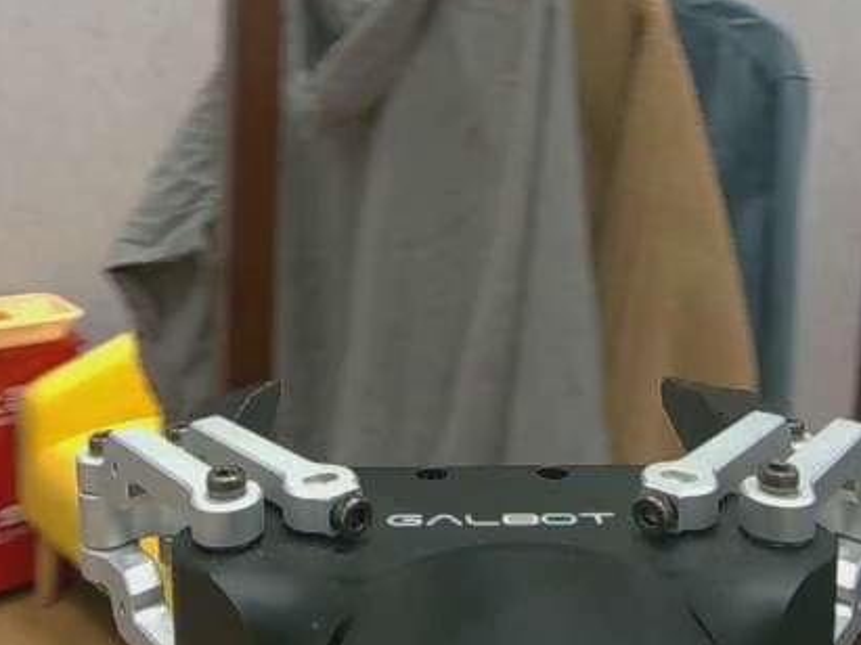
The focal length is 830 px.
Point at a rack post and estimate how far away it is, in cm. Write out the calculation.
Location: (256, 95)
Endpoints: (227, 39), (281, 40)
Apparent span = sqrt((281 - 227)**2 + (40 - 39)**2) = 54 px
Actual span ~ 3.7 cm
Depth = focal length * actual span / apparent span = 830 * 3.7 / 54 = 56.9 cm
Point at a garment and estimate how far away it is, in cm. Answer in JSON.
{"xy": [438, 315], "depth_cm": 51.4}
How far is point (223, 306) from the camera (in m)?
0.59
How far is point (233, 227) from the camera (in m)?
0.58
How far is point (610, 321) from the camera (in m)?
0.47
